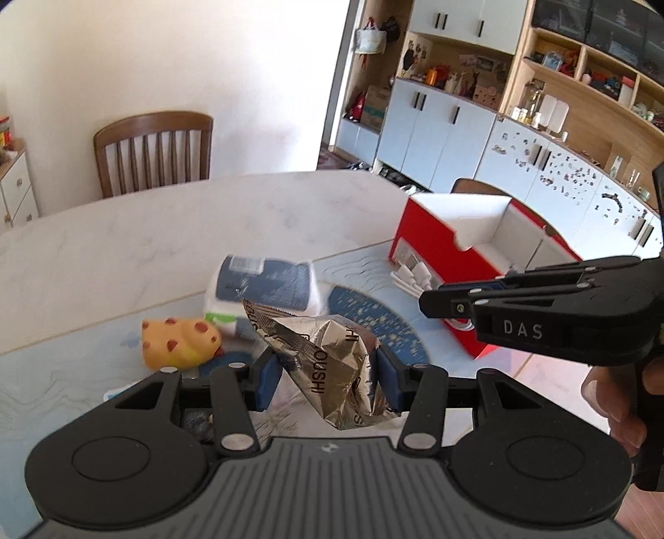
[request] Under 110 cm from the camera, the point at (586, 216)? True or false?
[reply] False.
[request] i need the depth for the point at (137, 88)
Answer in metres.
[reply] The point at (137, 88) sits about 0.765 m away.
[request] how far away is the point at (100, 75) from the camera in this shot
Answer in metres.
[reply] Roughly 0.644 m.
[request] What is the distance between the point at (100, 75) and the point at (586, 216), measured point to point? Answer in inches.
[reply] Close to 95.0 in.
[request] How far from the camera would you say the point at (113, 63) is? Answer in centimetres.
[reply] About 64.7 cm from the camera.
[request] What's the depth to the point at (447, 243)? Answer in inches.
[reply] 14.1 in or so.
